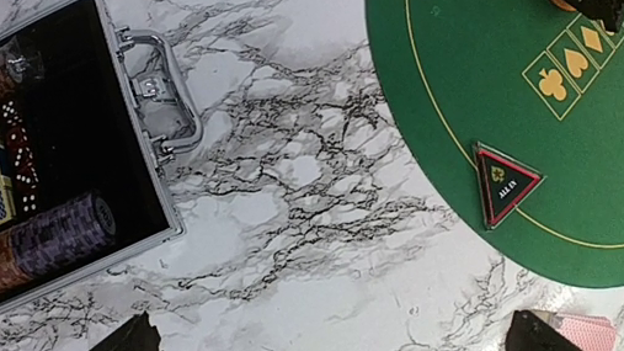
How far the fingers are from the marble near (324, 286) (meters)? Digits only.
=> 0.189
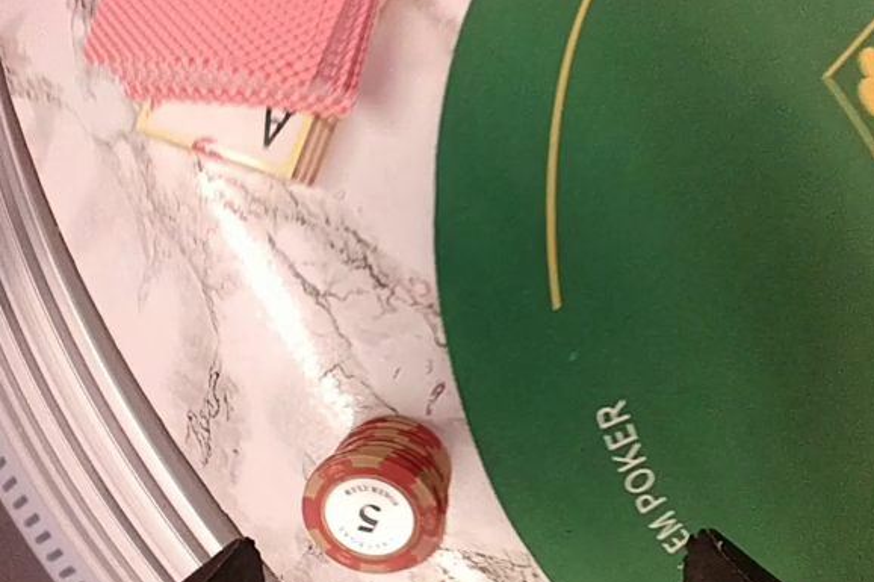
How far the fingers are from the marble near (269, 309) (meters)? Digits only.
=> 0.117
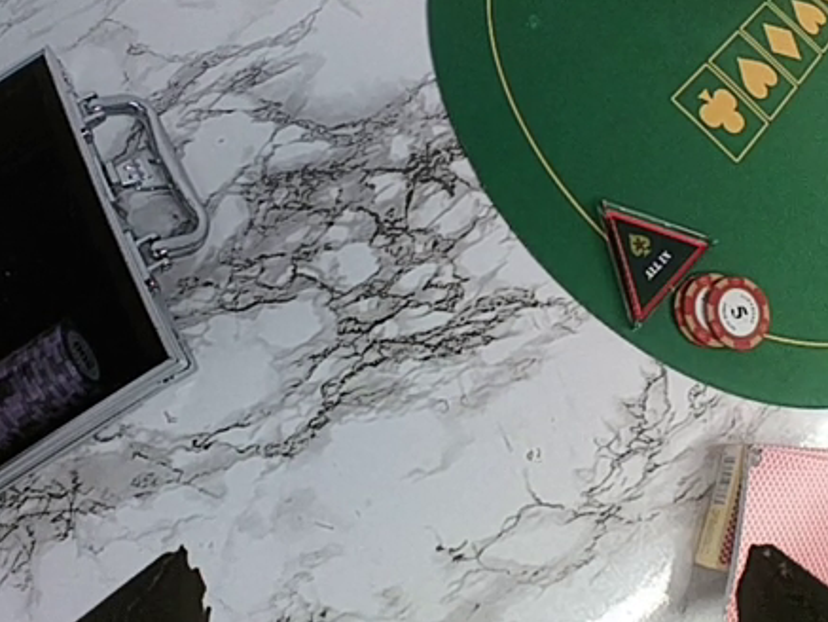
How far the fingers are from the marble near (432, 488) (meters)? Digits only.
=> 0.208
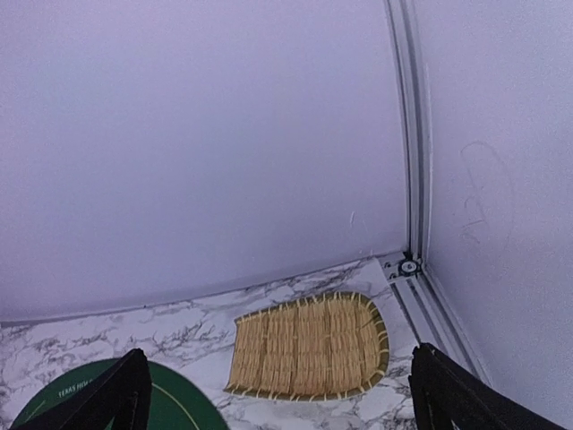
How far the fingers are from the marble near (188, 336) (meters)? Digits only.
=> 0.436
